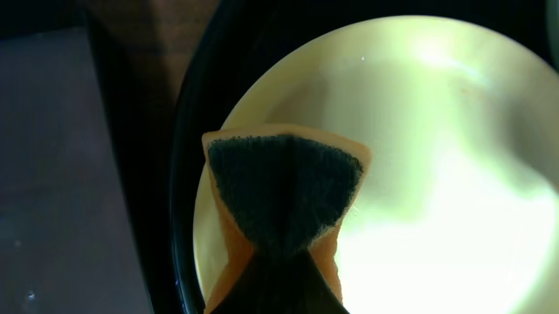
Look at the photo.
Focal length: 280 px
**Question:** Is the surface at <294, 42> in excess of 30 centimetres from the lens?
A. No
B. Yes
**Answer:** A.

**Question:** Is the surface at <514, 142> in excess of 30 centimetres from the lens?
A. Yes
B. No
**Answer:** B.

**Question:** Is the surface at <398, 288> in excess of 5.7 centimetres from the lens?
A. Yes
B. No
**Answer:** A.

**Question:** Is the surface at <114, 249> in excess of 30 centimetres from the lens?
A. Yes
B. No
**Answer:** B.

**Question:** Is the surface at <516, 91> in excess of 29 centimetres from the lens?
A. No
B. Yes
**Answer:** A.

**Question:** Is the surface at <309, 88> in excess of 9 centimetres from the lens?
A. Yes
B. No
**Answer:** A.

